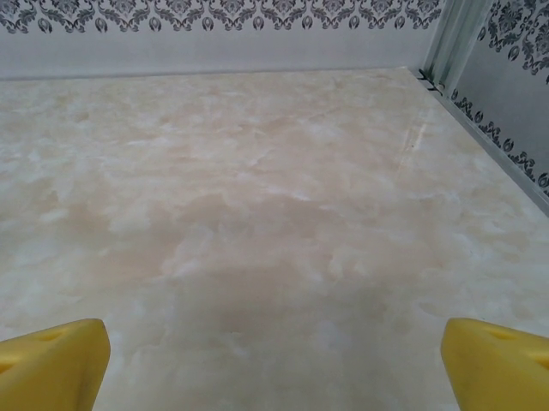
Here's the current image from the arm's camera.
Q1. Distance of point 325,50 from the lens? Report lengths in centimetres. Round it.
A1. roughly 44cm

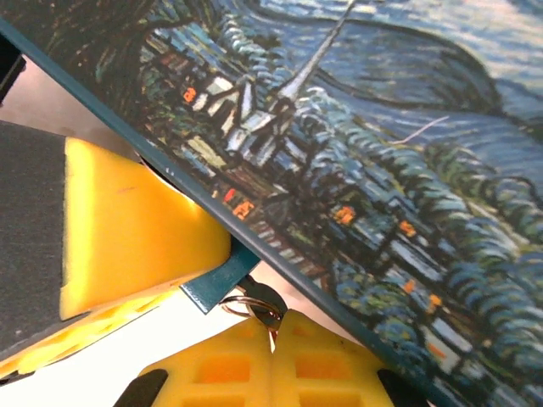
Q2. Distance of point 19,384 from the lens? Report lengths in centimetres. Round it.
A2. roughly 15cm

